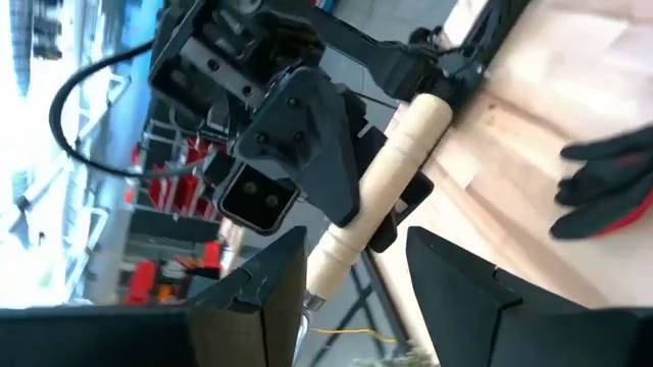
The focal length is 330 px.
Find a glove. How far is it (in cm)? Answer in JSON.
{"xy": [606, 193], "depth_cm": 32.6}
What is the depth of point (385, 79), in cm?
54.6
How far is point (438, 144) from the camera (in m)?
0.623
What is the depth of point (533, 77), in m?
0.476
